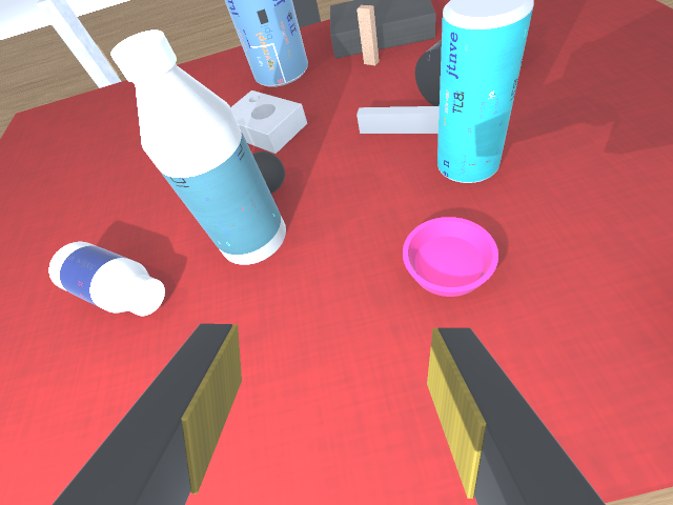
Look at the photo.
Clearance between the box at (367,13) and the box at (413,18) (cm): 2.1cm
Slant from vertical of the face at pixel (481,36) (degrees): 0 degrees
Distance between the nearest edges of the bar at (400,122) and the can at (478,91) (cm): 2.2cm
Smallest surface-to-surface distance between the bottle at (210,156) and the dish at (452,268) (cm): 10.6cm
